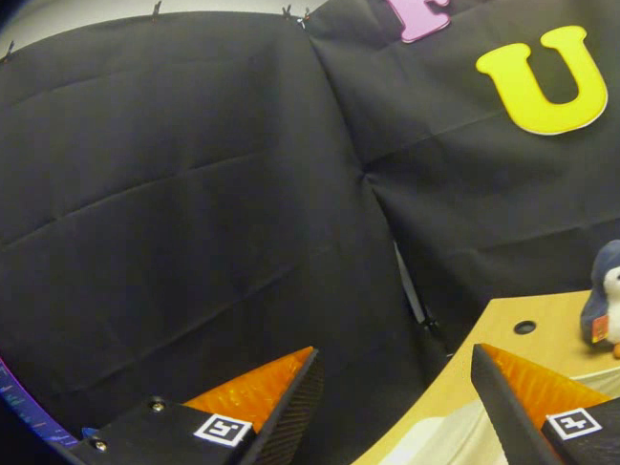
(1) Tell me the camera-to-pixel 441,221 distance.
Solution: Around 93.3 cm.
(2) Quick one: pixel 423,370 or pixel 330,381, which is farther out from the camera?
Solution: Pixel 423,370.
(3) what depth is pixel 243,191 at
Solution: Around 81.7 cm.
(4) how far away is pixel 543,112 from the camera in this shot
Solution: Around 58.3 cm.
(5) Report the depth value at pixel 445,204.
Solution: Around 90.3 cm.
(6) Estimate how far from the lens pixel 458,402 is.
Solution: Around 47.8 cm.
